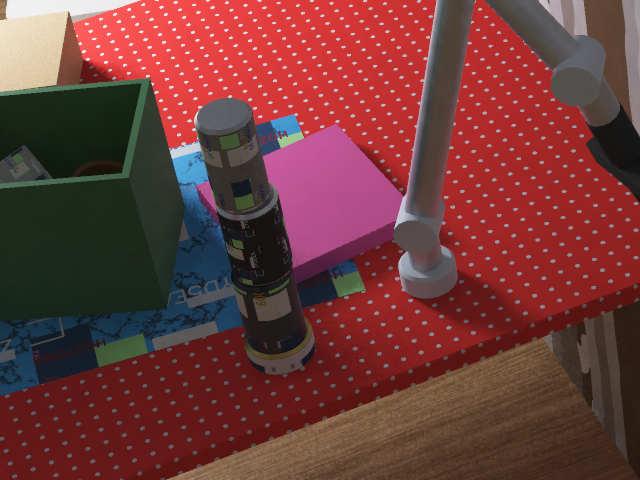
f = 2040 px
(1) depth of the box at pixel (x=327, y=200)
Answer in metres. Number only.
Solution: 2.68
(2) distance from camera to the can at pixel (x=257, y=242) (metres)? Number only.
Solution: 2.35
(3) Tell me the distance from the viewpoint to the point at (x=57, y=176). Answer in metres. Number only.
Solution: 2.73
